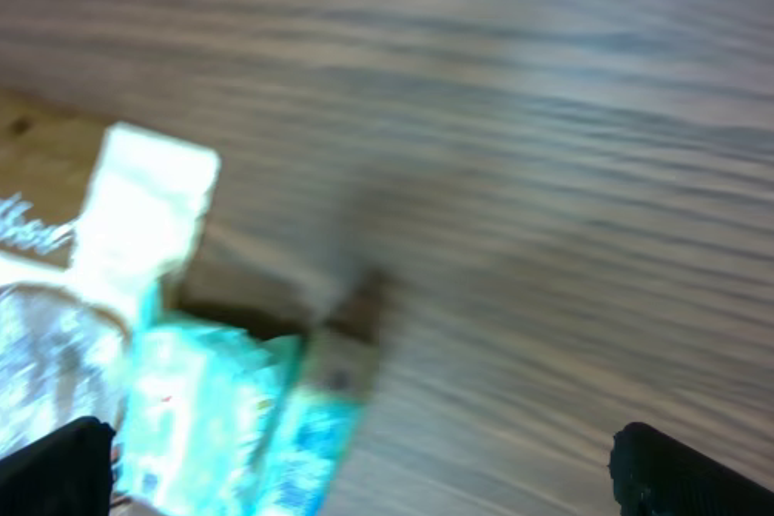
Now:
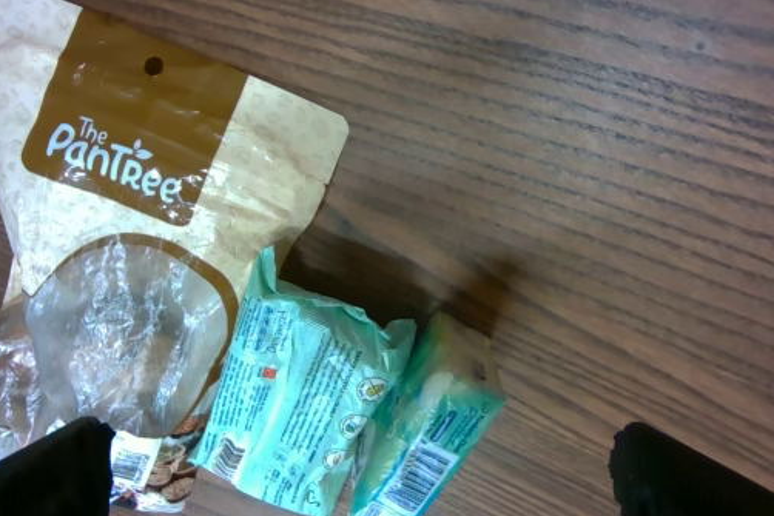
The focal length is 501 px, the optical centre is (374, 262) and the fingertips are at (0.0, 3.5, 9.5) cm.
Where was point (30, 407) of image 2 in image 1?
out of view
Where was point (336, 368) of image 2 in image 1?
[224, 389]
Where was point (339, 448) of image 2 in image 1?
[243, 463]
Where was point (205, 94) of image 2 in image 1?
[73, 145]
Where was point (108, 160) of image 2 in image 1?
out of view
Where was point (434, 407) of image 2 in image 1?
[300, 419]
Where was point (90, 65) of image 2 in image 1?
out of view
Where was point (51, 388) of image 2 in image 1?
out of view
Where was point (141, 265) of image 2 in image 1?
[35, 310]
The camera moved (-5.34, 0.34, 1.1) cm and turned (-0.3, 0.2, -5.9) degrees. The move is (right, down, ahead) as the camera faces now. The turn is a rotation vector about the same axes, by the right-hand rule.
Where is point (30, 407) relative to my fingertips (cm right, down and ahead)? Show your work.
In image 1: out of view, so can't triangulate
Depth ≈ 22.4 cm
Right of the camera ≈ -15.6 cm
Down from the camera ≈ 6.6 cm
Offset = (right, down, depth) - fingertips = (-15.6, 6.6, 22.4) - (0.0, 3.5, 9.5) = (-15.6, 3.1, 12.9) cm
Would closing now pinch that exact spot? no
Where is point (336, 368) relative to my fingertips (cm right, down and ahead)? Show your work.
In image 1: (224, 389)
Lens distortion: small
With the camera's turn undone = (224, 389) rotated by (0.3, -0.2, 5.9) degrees = (210, 370)
Shift in x = 210 - 336 = -126 px
Pixels from centre = 210 - 374 = -164 px
Depth = (focal length × move right - pixels from centre × move ahead) / shift = (501 × (-5.34) - (-164) × 1.1) / (-126) = (-2675.34 - (-180.4)) / (-126) = -2494.94 / (-126) = 19.8 cm
Right of the camera = (x - centre x) × depth / focal length = (336 - 374) × 19.8 / 501 = -1.5 cm
Down from the camera = (y - centre y) × depth / focal length = (368 - 262) × 19.8 / 501 = 4.2 cm
Offset = (right, down, depth) - fingertips = (-1.5, 4.2, 19.8) - (0.0, 3.5, 9.5) = (-1.5, 0.7, 10.3) cm
Would closing now pinch that exact spot? no
